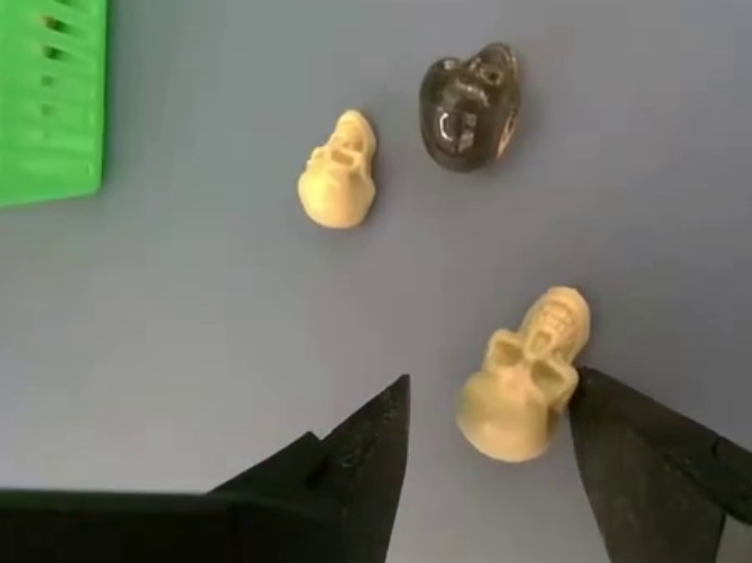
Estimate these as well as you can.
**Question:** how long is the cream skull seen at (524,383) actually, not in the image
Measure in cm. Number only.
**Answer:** 3.3

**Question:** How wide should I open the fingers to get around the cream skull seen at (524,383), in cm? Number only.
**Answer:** 1.6

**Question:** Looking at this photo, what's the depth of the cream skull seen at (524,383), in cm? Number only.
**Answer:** 9.1

